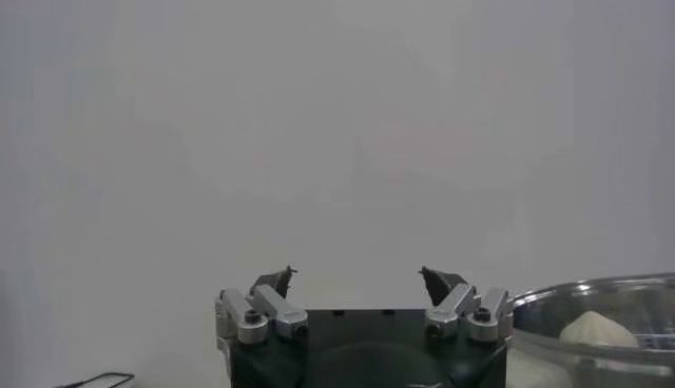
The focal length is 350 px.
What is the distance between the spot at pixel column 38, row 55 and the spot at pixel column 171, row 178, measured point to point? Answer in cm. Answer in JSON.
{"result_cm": 36.0}
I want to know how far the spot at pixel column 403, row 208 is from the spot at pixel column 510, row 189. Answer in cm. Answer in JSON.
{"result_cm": 21.2}
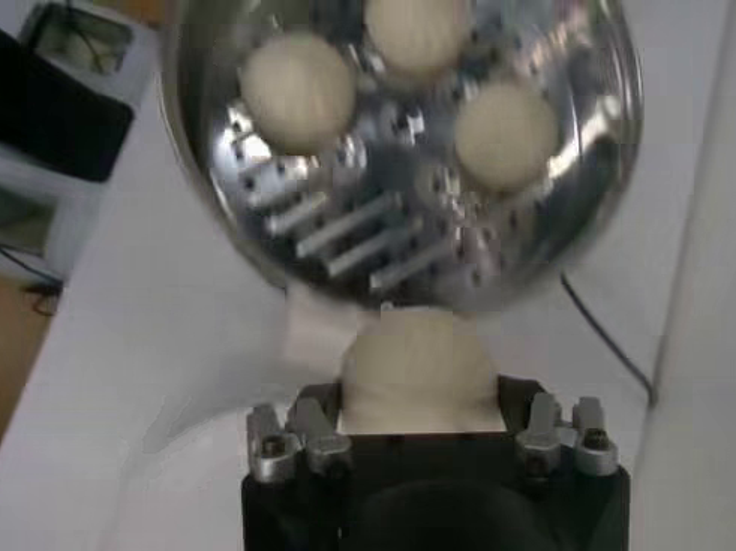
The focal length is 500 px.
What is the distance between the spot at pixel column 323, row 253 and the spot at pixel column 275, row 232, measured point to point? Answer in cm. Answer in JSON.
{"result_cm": 3.6}
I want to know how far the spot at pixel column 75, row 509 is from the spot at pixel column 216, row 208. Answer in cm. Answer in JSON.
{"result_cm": 34.8}
